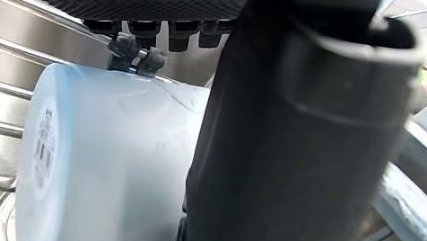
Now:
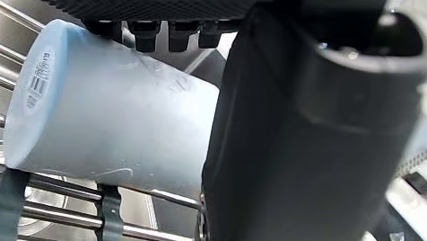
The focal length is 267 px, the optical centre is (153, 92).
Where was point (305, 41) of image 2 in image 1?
on the gripper
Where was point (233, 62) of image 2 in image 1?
on the gripper
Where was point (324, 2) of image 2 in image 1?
on the gripper
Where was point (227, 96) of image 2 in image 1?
on the gripper
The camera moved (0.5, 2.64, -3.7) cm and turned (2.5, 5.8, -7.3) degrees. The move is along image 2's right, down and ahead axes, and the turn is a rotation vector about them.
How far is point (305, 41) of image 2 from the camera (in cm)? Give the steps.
In image 1: it moves with the camera, so can't triangulate
Depth: about 4.4 cm
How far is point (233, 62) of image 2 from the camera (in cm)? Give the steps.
In image 1: it moves with the camera, so can't triangulate
Depth: about 6.0 cm
